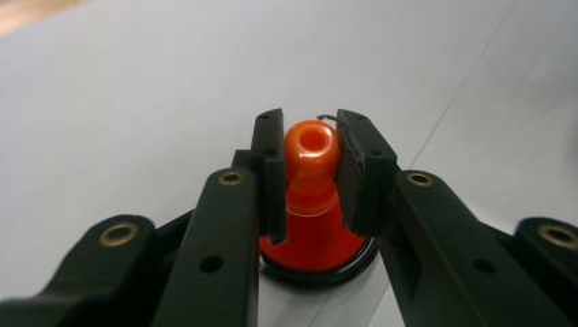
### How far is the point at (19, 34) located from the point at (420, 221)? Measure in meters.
Around 0.299 meters

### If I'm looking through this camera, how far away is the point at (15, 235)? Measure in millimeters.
Around 134 millimeters

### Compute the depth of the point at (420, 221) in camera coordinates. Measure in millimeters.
Around 60 millimeters

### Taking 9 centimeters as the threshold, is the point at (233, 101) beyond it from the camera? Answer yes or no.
Yes

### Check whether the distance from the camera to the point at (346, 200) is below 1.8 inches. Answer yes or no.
No

